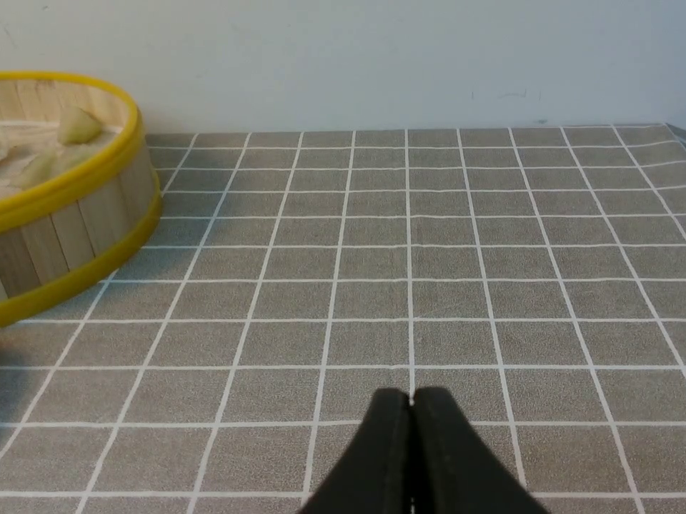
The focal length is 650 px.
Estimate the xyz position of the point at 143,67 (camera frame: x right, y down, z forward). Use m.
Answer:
(-0.161, -0.154, 0.538)

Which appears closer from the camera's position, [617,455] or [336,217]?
[617,455]

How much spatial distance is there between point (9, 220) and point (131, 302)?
7.9 cm

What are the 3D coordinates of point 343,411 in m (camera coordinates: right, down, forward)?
(0.000, 0.073, 0.303)

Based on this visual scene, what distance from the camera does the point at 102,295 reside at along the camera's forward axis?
385 mm

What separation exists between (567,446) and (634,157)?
1.006 ft

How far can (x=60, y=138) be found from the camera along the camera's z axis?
460 mm

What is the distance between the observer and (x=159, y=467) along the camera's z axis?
283 mm

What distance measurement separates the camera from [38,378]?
33.1 cm

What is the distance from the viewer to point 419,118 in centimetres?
55.7

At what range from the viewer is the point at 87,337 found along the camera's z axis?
355 mm

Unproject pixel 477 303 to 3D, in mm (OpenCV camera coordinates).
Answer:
(77, 26, 365)

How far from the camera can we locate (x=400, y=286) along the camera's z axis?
38.1cm

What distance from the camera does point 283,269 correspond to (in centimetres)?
40.0

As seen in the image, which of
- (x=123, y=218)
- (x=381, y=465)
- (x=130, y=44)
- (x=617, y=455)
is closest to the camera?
(x=381, y=465)

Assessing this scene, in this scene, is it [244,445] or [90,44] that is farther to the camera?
[90,44]

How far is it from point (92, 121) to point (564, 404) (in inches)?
14.17

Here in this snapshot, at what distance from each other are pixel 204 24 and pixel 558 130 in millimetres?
304

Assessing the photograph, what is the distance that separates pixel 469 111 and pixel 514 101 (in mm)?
39

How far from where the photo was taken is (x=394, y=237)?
426mm

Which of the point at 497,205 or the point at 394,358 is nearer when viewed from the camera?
the point at 394,358

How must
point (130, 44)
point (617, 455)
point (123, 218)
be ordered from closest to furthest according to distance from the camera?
point (617, 455) < point (123, 218) < point (130, 44)

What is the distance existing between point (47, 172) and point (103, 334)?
12.3 centimetres
